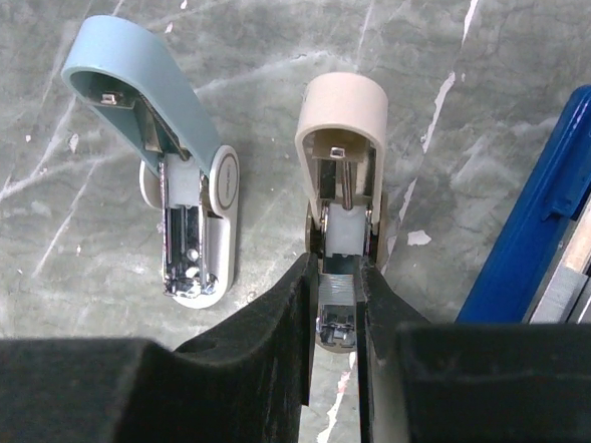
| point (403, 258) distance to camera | 169 millimetres. |
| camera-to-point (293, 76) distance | 166 millimetres. |
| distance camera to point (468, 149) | 157 millimetres. |
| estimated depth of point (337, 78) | 101 millimetres. |
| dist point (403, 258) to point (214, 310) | 82 millimetres. |
